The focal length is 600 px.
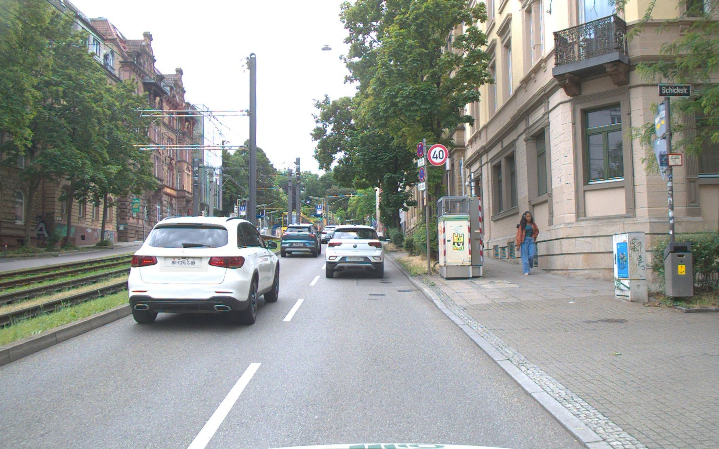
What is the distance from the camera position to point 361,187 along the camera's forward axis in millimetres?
44509

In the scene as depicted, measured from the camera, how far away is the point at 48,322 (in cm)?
892

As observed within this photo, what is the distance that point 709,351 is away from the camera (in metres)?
6.93

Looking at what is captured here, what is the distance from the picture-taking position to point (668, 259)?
10.3m

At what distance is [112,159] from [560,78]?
35.1 meters

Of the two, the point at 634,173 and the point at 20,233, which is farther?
the point at 20,233

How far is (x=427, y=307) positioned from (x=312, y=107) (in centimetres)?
3000

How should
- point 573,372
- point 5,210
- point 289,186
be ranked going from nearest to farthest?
point 573,372 → point 5,210 → point 289,186

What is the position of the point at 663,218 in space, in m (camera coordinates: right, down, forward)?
(6.95, -0.05, 14.09)

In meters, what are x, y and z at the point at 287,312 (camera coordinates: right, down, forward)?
(-1.41, 1.59, 10.92)

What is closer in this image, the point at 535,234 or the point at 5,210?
the point at 535,234

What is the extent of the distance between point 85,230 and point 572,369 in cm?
5251

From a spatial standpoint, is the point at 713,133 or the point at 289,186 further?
the point at 289,186

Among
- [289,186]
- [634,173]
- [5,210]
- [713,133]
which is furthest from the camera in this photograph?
[289,186]

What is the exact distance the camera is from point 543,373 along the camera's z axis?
6.27 meters

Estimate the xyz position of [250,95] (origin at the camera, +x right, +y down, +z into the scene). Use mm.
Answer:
(-5492, -5678, 28818)

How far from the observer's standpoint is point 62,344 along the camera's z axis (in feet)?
25.7

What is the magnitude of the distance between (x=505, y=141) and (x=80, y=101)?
84.1 feet

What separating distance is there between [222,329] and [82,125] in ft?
105

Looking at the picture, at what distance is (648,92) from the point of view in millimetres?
14358

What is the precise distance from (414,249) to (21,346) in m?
19.3

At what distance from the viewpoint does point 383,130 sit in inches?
752

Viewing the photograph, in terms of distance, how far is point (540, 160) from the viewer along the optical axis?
18395 millimetres
